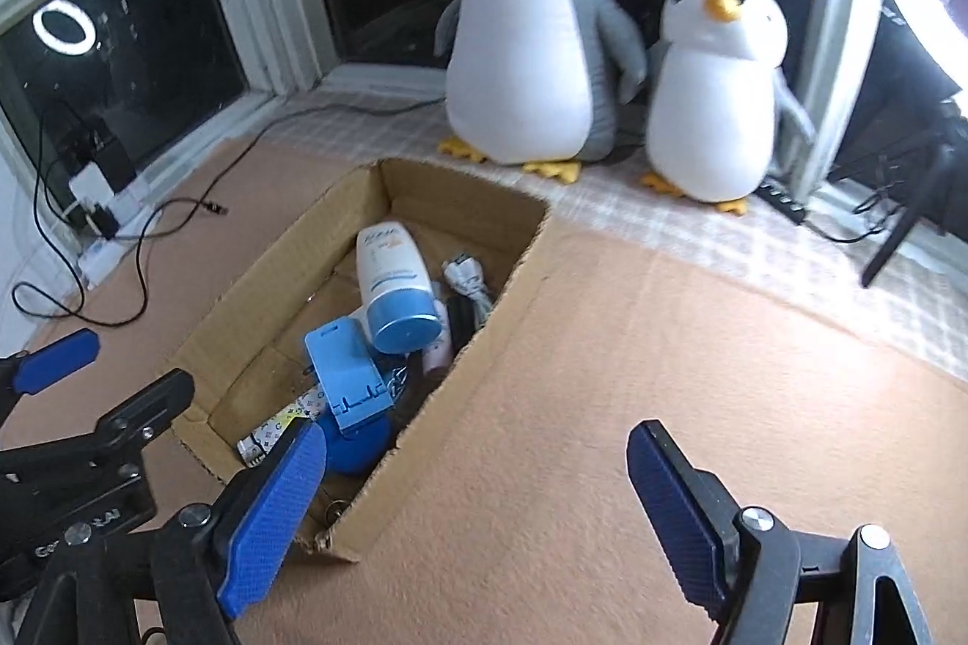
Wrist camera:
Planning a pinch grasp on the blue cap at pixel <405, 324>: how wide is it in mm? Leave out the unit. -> 41
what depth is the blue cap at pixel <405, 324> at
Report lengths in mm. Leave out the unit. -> 260
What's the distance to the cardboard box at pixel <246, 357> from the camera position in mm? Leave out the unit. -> 302
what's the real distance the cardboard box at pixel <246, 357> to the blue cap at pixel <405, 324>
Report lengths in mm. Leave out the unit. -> 138
